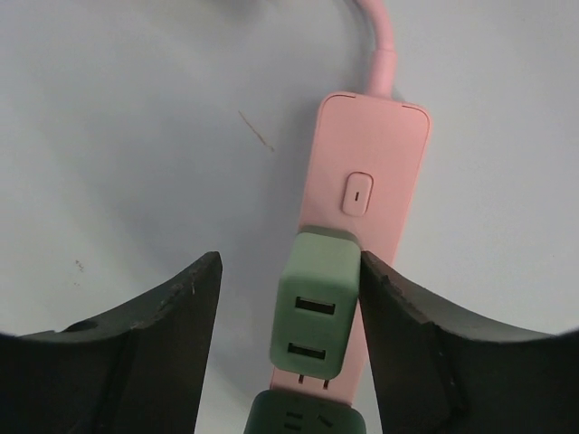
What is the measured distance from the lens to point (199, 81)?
0.160m

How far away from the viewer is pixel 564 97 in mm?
141

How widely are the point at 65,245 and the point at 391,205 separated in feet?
0.585

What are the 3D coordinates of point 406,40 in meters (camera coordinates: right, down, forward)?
(0.046, -0.073, 0.143)

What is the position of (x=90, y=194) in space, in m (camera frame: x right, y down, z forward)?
(-0.107, -0.013, 0.186)

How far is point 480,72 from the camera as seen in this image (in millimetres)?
143

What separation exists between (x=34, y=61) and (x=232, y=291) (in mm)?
148

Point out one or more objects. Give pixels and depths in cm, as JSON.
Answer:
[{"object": "light green plug", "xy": [317, 312], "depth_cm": 11.0}, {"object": "dark green cube adapter", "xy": [303, 419], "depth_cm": 16.1}, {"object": "pink power strip", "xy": [371, 154], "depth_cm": 13.5}]

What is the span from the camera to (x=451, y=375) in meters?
0.063

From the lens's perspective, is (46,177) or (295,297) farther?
(46,177)

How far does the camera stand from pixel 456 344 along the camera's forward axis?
61mm

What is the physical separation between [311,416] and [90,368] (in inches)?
5.25

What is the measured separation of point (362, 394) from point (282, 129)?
6.02 inches

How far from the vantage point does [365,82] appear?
149mm

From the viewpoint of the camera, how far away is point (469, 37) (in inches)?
5.49

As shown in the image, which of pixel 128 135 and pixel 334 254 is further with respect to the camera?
pixel 128 135

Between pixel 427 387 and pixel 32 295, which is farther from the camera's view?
pixel 32 295

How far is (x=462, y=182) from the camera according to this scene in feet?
0.515
